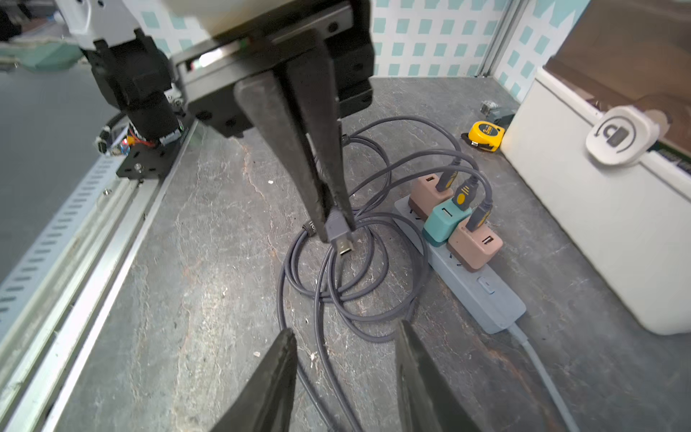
Sideways, where's the power strip near 482,295 compared to the fingertips (m)? Reply in plain English. Answer: From here, 0.148 meters right.
From the wrist camera, does the toolbox near 598,243 show up left or right of the gripper? Reply in plain English. Answer: Looks like right.
